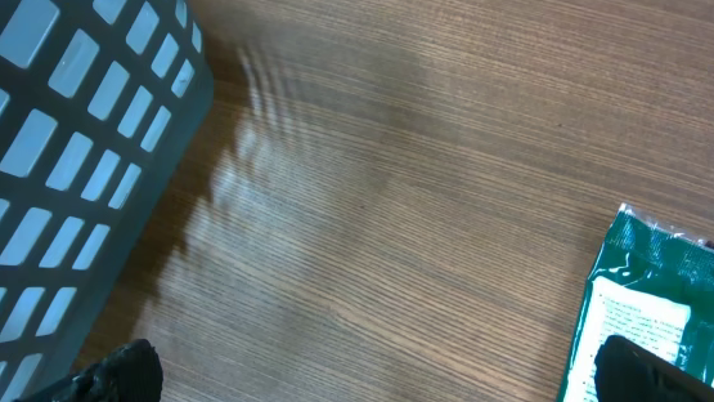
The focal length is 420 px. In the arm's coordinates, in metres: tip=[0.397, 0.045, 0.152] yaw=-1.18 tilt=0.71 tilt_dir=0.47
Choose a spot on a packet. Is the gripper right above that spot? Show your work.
Packet: pixel (682, 295)
Spot straight below the gripper: (395, 338)
Error right in the picture ≈ 0.163 m
Error up in the picture ≈ 0.026 m
Picture right, in the arm's axes = (cos(yaw), sin(yaw)) = (cos(-1.18), sin(-1.18)) = (0.381, -0.925)
Picture up, in the arm's axes = (-sin(yaw), cos(yaw)) = (0.925, 0.381)
Move = error right * picture right + error up * picture up = 0.163 * (0.381, -0.925) + 0.026 * (0.925, 0.381) = (0.086, -0.141) m
New position = tip + move = (0.397, 0.045) + (0.086, -0.141) = (0.483, -0.096) m
Length of the move = sqrt(0.086^2 + (-0.141)^2) = 0.165 m
Lined up (within 0.02 m)? 0.165 >= 0.02, so no
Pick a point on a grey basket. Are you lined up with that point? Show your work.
Grey basket: pixel (90, 77)
Spot straight below the gripper: (395, 338)
Error right in the picture ≈ -0.131 m
Error up in the picture ≈ 0.110 m
Picture right, in the arm's axes = (cos(yaw), sin(yaw)) = (cos(-1.18), sin(-1.18)) = (0.381, -0.925)
Picture up, in the arm's axes = (-sin(yaw), cos(yaw)) = (0.925, 0.381)
Move = error right * picture right + error up * picture up = -0.131 * (0.381, -0.925) + 0.110 * (0.925, 0.381) = (0.052, 0.163) m
New position = tip + move = (0.397, 0.045) + (0.052, 0.163) = (0.449, 0.208) m
Length of the move = sqrt(0.052^2 + 0.163^2) = 0.171 m
Lined up (within 0.02 m)? 0.171 >= 0.02, so no
